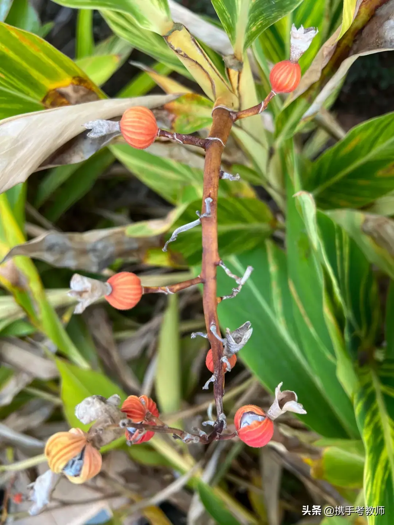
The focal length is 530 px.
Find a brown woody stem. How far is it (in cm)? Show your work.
Location: (211, 252)
Opposite edges: (214, 438), (219, 107)
Span in pixels = √((219 - 214)² + (438 - 107)²) = 331 px
True span ≈ 11.6 cm
Depth = focal length · true span / span in pixels = 530 · 11.6 / 331 = 18.6 cm
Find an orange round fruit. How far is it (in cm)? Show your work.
Location: (139, 127)
Opposite edges: (134, 106), (143, 149)
Span in pixels = √((143 - 134)² + (149 - 106)²) = 44 px
True span ≈ 1.6 cm
Depth = focal length · true span / span in pixels = 530 · 1.6 / 44 = 19.3 cm
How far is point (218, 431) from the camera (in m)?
0.190
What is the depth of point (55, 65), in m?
0.287
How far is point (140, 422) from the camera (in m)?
0.201
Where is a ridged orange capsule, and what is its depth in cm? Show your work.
Location: (73, 455)
Opposite edges: (49, 437), (97, 473)
Span in pixels = √((97 - 49)² + (473 - 437)²) = 60 px
True span ≈ 2.1 cm
Depth = focal length · true span / span in pixels = 530 · 2.1 / 60 = 18.6 cm
